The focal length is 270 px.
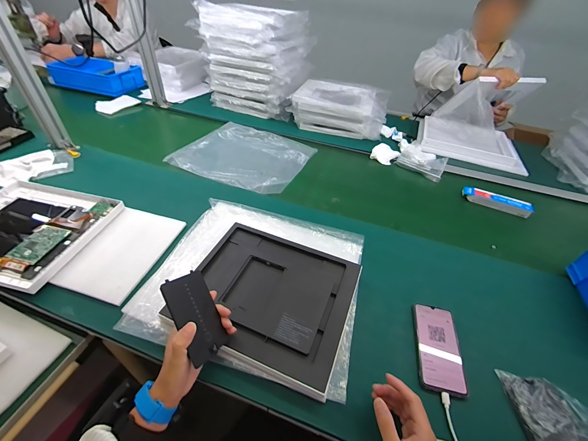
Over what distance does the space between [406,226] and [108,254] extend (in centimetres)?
70.2

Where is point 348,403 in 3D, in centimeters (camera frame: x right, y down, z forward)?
(7.9, 26.6, 39.3)

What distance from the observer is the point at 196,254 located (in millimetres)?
578

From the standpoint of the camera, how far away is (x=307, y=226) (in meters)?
0.645

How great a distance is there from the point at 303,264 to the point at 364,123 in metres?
0.669

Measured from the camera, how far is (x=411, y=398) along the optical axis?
34.9 centimetres

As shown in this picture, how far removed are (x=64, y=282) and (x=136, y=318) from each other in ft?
0.591

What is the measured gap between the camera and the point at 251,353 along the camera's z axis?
1.407ft

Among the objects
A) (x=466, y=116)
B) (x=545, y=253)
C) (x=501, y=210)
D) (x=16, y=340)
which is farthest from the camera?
(x=466, y=116)

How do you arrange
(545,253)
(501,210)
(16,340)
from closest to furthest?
1. (16,340)
2. (545,253)
3. (501,210)

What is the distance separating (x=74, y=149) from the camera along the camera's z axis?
33.16 inches

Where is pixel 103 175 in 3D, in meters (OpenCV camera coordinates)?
(-0.551, -0.131, 0.782)

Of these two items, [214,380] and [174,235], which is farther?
[174,235]

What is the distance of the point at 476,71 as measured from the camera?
98.0 centimetres

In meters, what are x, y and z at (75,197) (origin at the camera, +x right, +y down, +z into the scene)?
(-0.545, -0.059, 0.676)

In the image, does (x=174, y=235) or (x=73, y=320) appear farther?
(x=174, y=235)

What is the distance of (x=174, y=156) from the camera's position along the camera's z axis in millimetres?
853

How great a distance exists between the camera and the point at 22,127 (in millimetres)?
898

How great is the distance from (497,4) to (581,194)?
29.49 inches

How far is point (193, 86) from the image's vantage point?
50.93 inches

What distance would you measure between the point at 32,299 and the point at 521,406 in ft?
2.724

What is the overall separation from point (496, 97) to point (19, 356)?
1.721m
